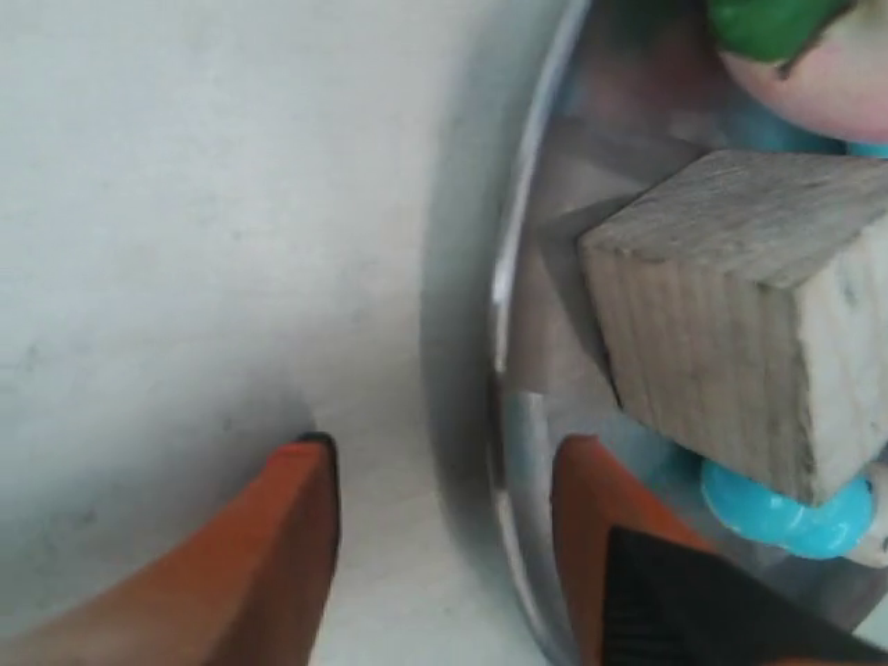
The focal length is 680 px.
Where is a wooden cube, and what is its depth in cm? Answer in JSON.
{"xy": [738, 283], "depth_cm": 11.4}
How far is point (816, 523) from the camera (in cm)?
17.9
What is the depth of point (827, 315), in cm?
11.2
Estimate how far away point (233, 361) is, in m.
0.11
